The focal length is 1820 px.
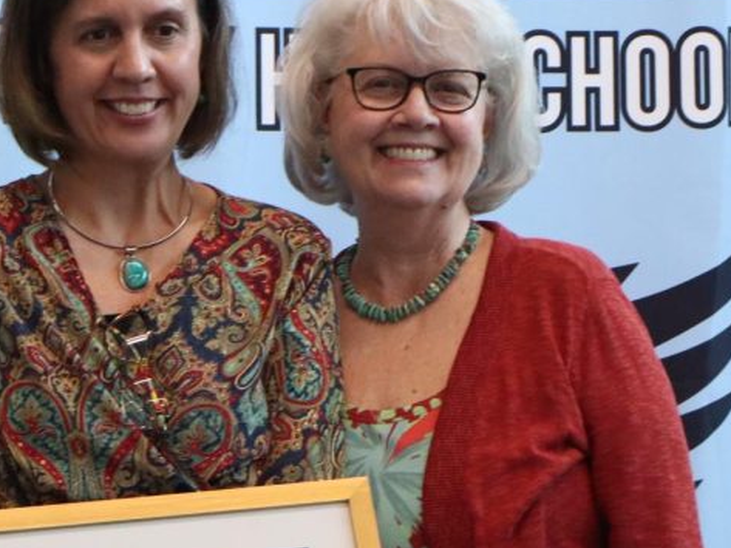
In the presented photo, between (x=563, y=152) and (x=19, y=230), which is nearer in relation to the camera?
(x=19, y=230)

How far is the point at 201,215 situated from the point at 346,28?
266 millimetres

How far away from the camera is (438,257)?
6.87ft

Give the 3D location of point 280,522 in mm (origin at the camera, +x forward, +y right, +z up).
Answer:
(1852, -86, -251)

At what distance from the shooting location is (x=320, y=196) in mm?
2197

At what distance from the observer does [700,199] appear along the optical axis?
314 cm

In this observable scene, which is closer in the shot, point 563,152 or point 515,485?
point 515,485

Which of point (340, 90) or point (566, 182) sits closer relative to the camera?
point (340, 90)

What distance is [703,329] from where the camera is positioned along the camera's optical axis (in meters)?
3.15

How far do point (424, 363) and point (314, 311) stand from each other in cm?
14

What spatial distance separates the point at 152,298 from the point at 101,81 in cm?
24

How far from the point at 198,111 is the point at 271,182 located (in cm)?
90

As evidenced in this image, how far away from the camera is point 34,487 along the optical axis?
6.05 ft

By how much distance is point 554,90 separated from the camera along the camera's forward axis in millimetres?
3097

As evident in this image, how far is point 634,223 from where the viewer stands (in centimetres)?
312

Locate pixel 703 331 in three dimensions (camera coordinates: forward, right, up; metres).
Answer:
(3.15, 0.57, -0.10)

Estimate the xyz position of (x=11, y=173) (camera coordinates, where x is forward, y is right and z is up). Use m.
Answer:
(2.86, -0.56, 0.16)

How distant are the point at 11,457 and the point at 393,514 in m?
0.41

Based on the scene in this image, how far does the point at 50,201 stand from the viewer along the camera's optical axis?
198cm

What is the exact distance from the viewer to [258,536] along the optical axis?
1.85m

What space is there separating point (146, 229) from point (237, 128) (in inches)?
39.0
